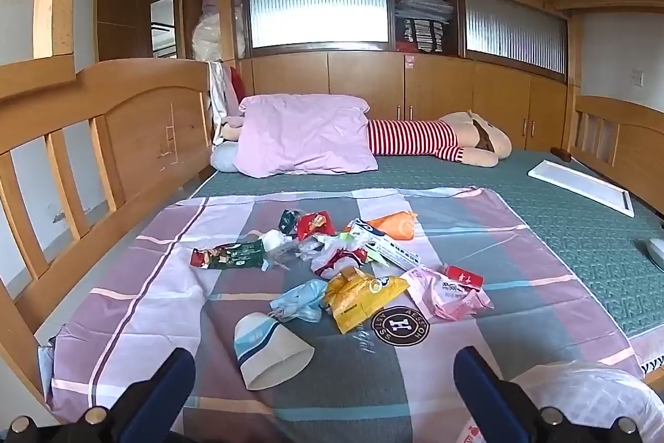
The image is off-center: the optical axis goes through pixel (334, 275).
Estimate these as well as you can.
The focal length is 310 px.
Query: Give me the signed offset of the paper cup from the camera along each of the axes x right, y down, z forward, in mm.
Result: [-62, 103, 348]
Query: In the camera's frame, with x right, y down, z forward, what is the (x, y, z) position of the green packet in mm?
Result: [-166, -13, 558]
